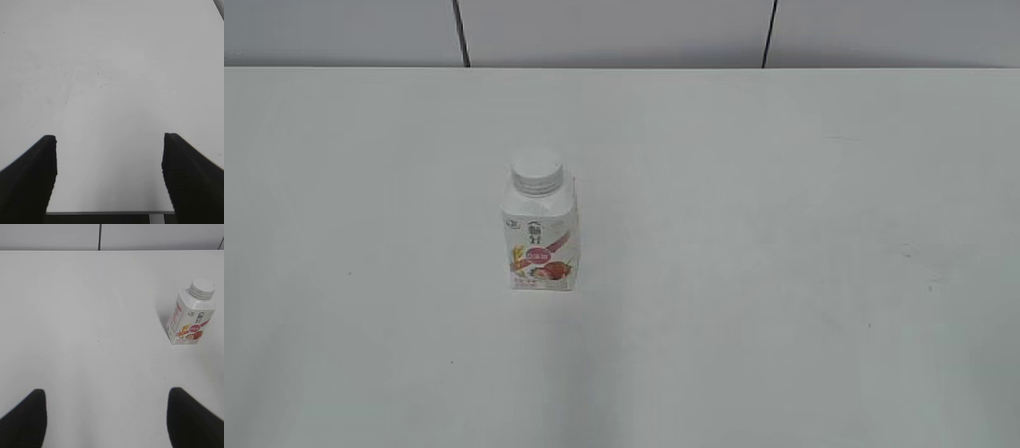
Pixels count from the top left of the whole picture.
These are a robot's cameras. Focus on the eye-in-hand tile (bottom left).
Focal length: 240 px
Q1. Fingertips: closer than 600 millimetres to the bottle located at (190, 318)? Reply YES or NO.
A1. YES

